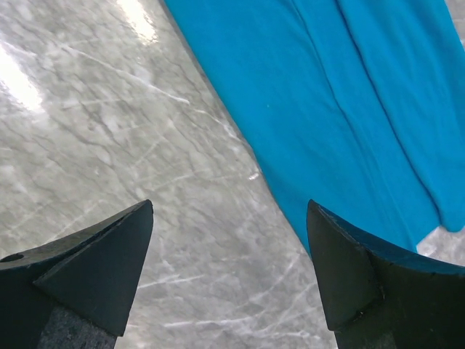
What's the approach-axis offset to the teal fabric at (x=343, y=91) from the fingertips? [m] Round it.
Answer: 0.14
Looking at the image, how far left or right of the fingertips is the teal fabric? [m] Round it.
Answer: right: 0.10
